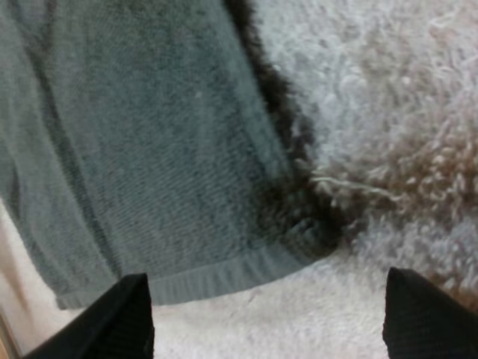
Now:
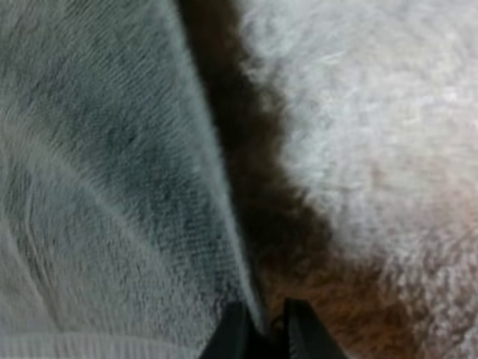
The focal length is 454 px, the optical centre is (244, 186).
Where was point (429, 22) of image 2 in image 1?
out of view
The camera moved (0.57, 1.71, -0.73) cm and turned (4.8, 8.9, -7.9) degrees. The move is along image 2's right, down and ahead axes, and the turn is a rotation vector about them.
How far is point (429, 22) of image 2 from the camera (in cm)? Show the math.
Match in image 1: out of view, so can't triangulate
Depth by eye ≈ 10.5 cm
